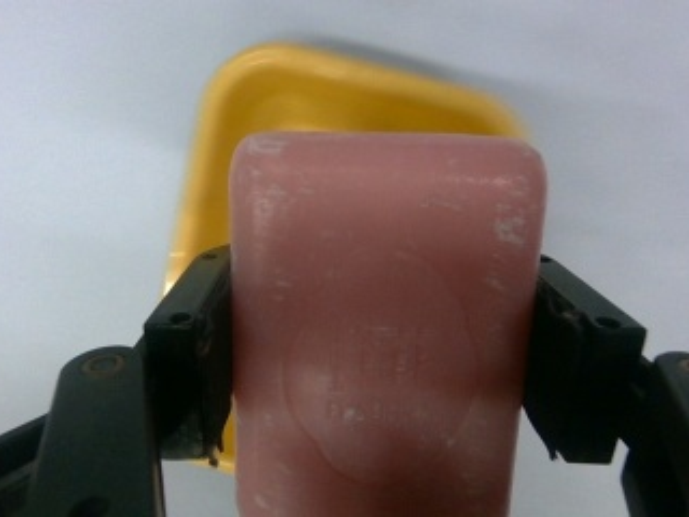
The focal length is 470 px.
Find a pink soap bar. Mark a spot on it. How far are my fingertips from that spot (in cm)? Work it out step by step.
Where the fingertips would meet: at (359, 285), depth ~ 11.2 cm
Pink soap bar: at (388, 220), depth ~ 7.3 cm
Forward = object depth - fingertip depth = 7.3 - 11.2 = -3.9 cm
Right of the fingertips ~ 0.1 cm
Down from the fingertips ~ -1.2 cm
Distance = sqrt(forward**2 + right**2 + down**2) = sqrt((-3.9)**2 + 0.1**2 + (-1.2)**2) = 4.1 cm
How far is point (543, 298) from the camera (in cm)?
7.9
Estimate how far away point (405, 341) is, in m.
0.075
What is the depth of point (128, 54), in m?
0.163
